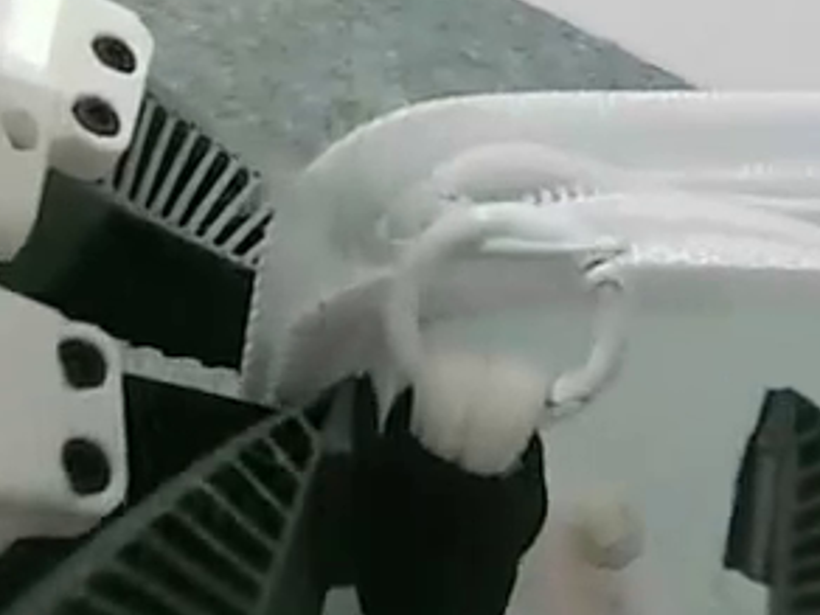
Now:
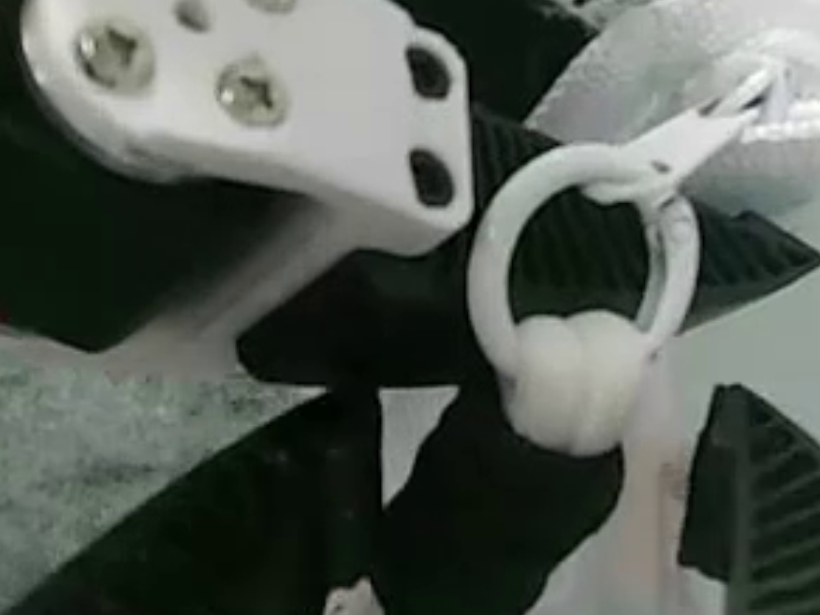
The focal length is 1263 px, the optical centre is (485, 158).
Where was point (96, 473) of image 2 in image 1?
out of view
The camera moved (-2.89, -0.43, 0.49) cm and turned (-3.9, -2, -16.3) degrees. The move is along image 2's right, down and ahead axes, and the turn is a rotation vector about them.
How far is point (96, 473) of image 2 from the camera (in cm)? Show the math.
In image 1: out of view, so can't triangulate
Estimated depth ≈ 28.3 cm
